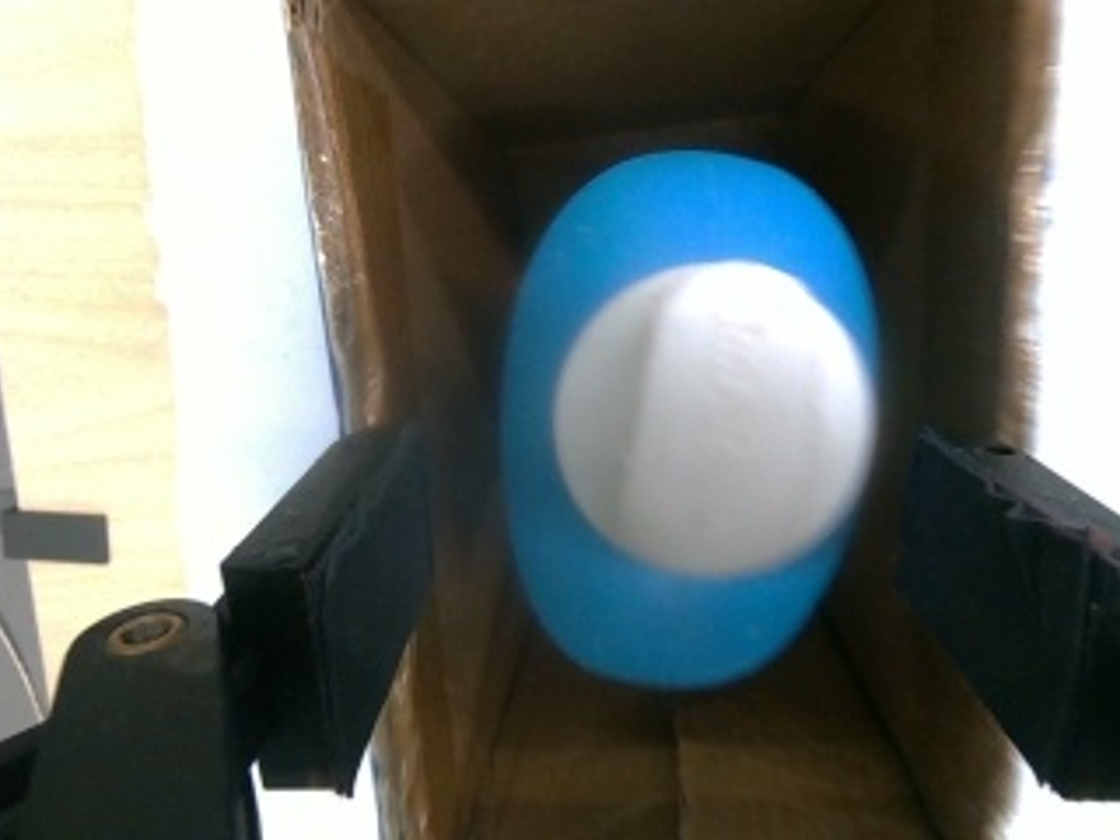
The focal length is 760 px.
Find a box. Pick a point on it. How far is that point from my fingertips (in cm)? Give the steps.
Where the fingertips would meet: pixel (657, 464), depth ≈ 11.2 cm
Box: pixel (477, 99), depth ≈ 17.8 cm
Ahead = object depth - fingertip depth = 17.8 - 11.2 = 6.6 cm
Right of the fingertips ≈ -3.6 cm
Down from the fingertips ≈ -8.2 cm
Distance = √(ahead² + right² + down²) = √(6.6² + (-3.6)² + (-8.2)²) = 11.1 cm
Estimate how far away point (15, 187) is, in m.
0.28
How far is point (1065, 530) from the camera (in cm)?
6.9
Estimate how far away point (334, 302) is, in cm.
10.5
